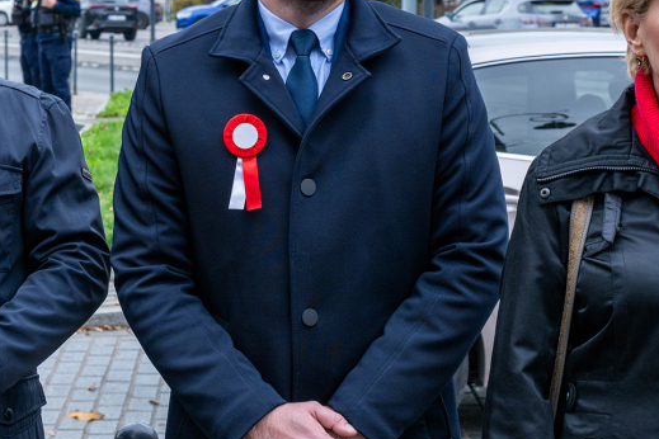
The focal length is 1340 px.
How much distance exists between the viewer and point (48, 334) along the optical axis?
2914 millimetres

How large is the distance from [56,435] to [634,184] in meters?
3.77

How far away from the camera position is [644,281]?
259 cm

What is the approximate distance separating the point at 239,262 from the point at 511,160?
113 inches

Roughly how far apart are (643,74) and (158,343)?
117 centimetres

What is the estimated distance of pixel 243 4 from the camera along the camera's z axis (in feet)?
10.1

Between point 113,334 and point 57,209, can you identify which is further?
point 113,334

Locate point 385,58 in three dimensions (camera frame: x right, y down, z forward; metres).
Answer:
(0.12, -0.36, 3.00)

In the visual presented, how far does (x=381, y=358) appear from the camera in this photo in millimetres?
2851

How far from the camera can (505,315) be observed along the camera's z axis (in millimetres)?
2666

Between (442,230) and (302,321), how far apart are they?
37 cm

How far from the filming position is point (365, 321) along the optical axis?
2921mm

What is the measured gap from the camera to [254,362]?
9.65 ft

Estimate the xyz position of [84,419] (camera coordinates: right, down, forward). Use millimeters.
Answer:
(-1101, 900, 6028)

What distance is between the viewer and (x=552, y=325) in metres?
2.65

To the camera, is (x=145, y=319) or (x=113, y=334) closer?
(x=145, y=319)

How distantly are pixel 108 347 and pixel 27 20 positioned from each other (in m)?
10.1

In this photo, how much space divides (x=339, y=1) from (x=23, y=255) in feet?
3.06

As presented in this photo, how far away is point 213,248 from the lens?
294 cm

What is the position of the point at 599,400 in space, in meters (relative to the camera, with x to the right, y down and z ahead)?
(0.51, 0.34, 2.63)

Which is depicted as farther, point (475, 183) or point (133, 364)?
point (133, 364)
